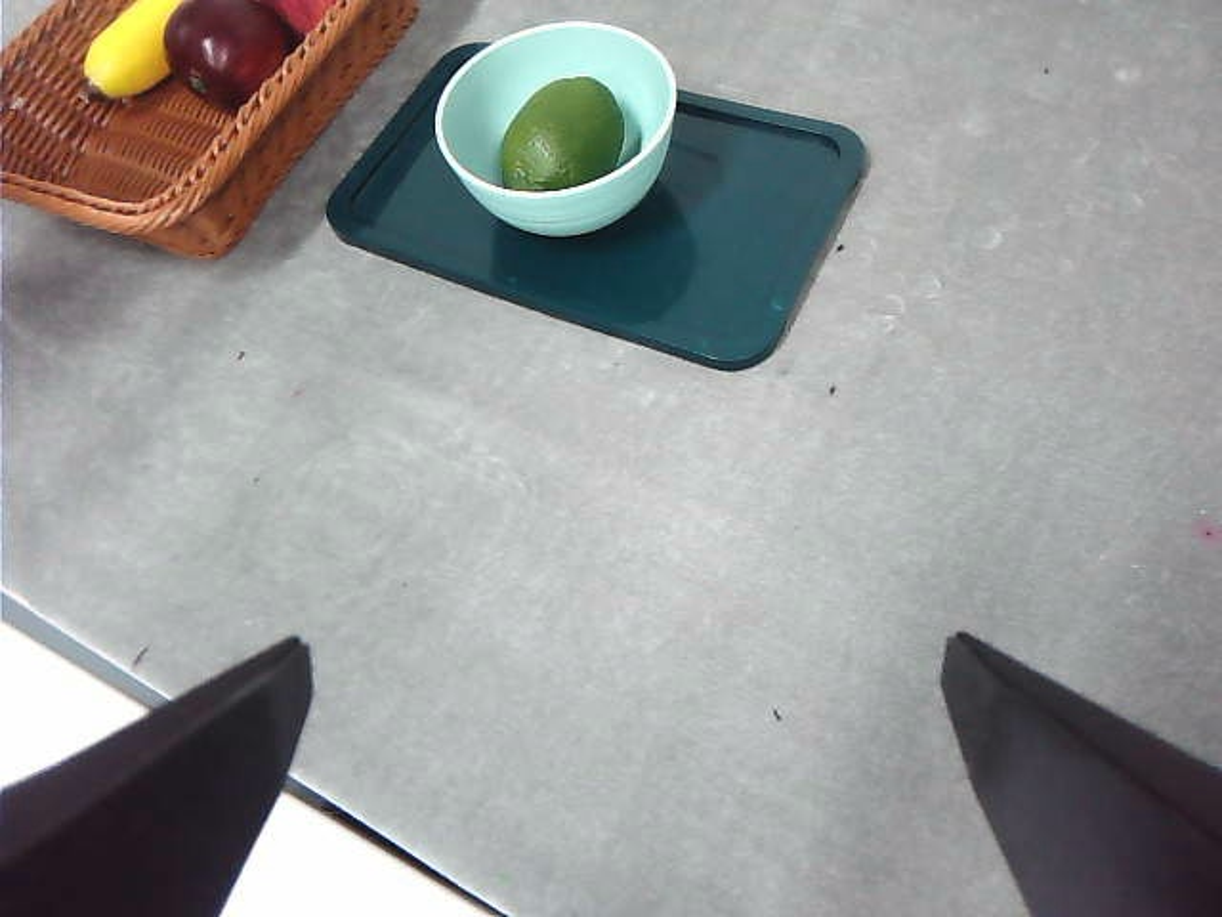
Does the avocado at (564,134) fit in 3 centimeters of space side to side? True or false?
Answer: False
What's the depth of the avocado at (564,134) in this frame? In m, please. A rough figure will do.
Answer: 0.41 meters
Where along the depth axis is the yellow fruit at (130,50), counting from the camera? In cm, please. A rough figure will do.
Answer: 51 centimeters
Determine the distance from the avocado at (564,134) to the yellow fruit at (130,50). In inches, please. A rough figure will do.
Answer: 12 inches
